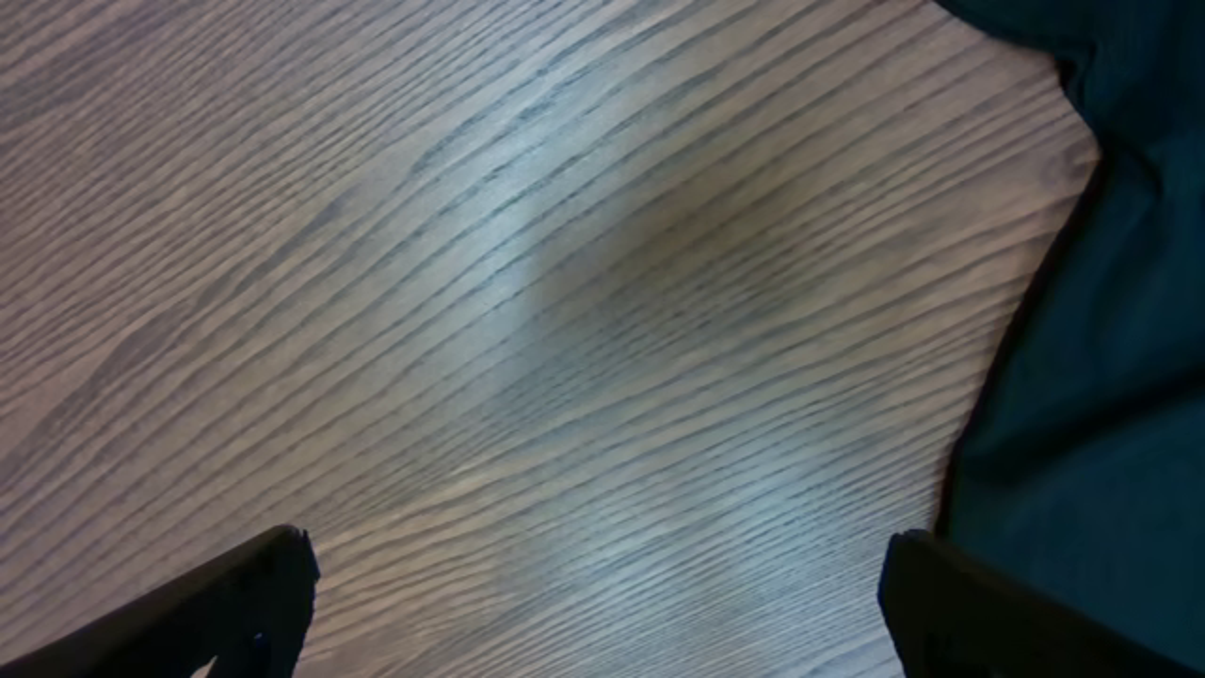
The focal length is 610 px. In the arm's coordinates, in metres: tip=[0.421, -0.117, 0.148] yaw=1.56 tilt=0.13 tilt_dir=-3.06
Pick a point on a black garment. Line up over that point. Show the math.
Black garment: pixel (1074, 507)
Where the gripper would land: (604, 310)
Gap right in the picture ≈ 0.201 m
Gap up in the picture ≈ -0.083 m
Picture right, in the arm's axes = (cos(yaw), sin(yaw)) = (cos(1.56), sin(1.56)) = (0.011, 1.000)
Picture up, in the arm's axes = (-sin(yaw), cos(yaw)) = (-1.000, 0.011)
Move = gap right × picture right + gap up × picture up = 0.201 × (0.011, 1.000) + (-0.083) × (-1.000, 0.011) = (0.085, 0.200) m
Target = tip + move = (0.421, -0.117) + (0.085, 0.200) = (0.506, 0.083) m
Distance to move = √(0.085² + 0.200²) = 0.217 m
Lined up to begin with (within 0.02 m)? 0.217 ≥ 0.02, so no
